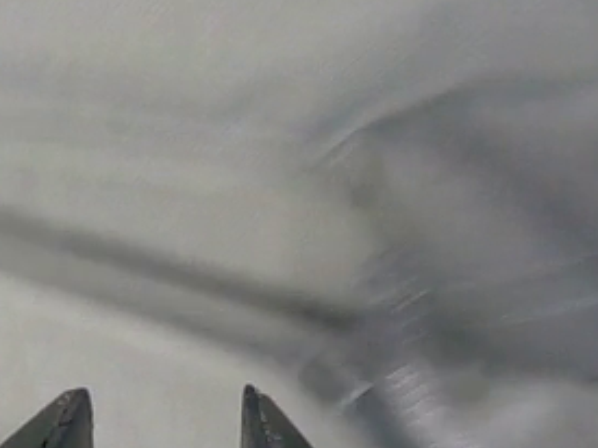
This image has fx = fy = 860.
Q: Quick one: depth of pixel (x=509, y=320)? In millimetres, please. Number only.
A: 200
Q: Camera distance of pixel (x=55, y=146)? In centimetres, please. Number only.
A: 21.2
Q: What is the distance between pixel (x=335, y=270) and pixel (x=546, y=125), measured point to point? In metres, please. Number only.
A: 0.057
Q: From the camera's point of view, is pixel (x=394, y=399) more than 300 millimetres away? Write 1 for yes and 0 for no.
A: 0
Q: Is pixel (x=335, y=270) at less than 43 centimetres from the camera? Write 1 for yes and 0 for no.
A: 1
